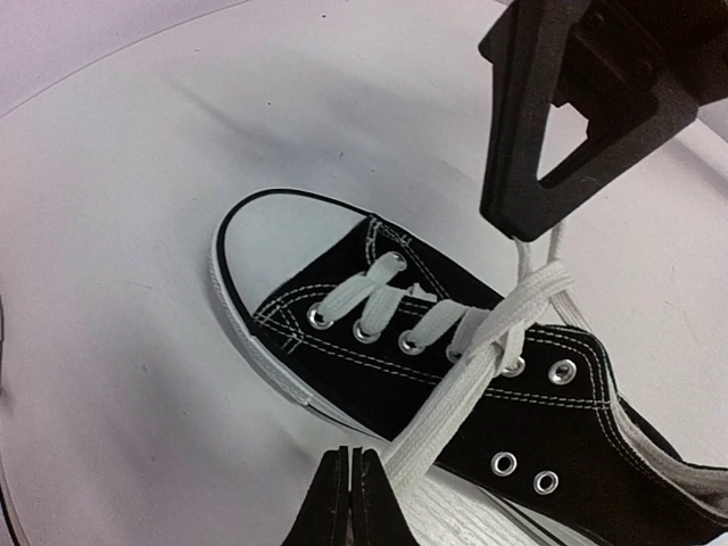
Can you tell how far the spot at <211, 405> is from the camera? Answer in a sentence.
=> Relative to the camera, the spot at <211, 405> sits at a depth of 0.151 meters.
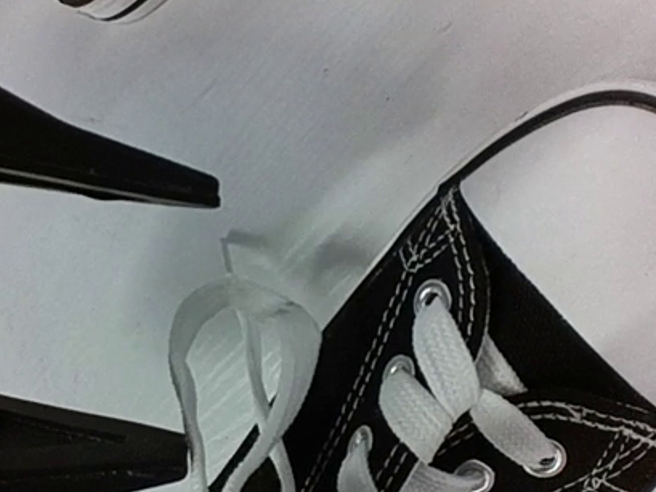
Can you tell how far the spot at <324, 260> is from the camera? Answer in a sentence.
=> Relative to the camera, the spot at <324, 260> sits at a depth of 0.168 meters.
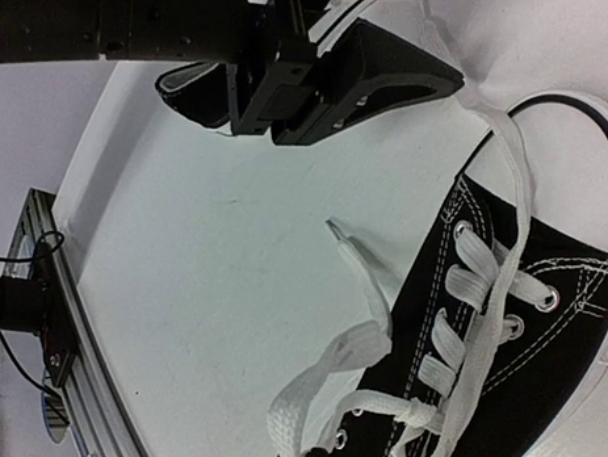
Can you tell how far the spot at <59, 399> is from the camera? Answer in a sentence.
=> Relative to the camera, the spot at <59, 399> sits at a depth of 0.427 meters.
